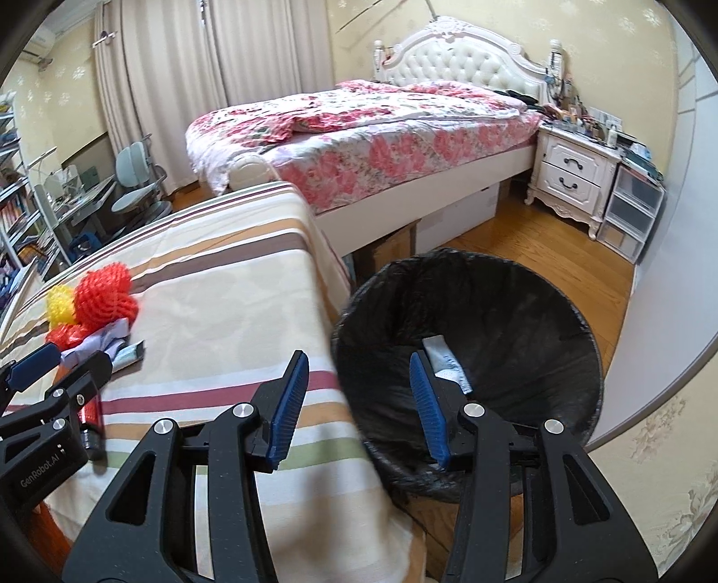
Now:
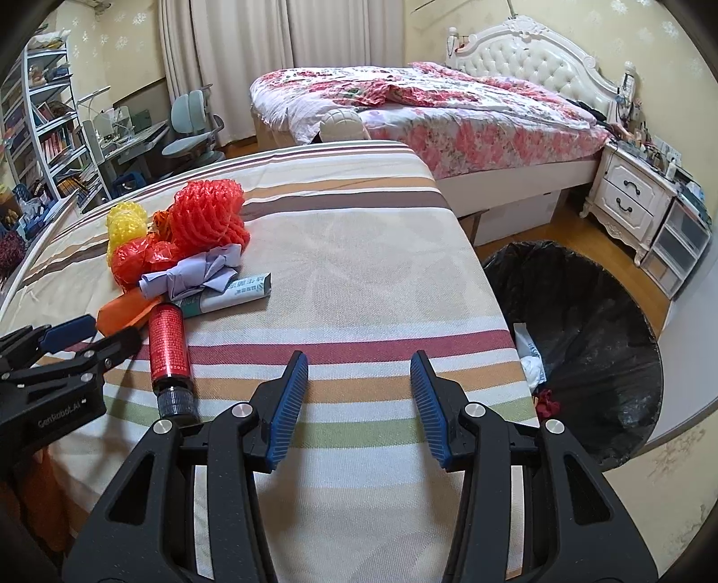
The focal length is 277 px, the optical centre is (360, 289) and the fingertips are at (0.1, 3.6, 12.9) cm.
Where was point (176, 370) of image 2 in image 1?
[88, 420]
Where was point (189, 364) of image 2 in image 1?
[98, 414]
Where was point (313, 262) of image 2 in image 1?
[174, 326]
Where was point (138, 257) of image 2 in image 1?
[61, 339]
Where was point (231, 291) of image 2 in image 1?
[118, 358]
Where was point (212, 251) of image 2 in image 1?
[106, 327]
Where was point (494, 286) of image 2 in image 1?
[387, 310]
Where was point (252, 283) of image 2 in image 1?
[129, 350]
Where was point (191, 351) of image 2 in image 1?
[100, 405]
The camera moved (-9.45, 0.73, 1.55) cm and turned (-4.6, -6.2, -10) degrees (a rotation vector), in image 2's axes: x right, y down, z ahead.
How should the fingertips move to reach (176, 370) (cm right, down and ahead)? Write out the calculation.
In image 1: (88, 420)
Lens distortion: too large to triangulate
Depth by eye ≈ 10.5 cm
Right of the camera ≈ -8.6 cm
Down from the camera ≈ 3.8 cm
From the fingertips = (right, down, depth) − fingertips = (-8.6, 3.8, 10.5) − (0.1, 3.6, 12.9) = (-8.7, 0.2, -2.4) cm
If I closed now, would that point be between the fingertips? no
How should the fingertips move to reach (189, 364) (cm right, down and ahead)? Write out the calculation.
In image 1: (98, 414)
Lens distortion: too large to triangulate
Depth by eye ≈ 11.7 cm
Right of the camera ≈ -8.7 cm
Down from the camera ≈ 3.8 cm
From the fingertips = (right, down, depth) − fingertips = (-8.7, 3.8, 11.7) − (0.1, 3.6, 12.9) = (-8.8, 0.2, -1.2) cm
If I closed now, would that point be between the fingertips? no
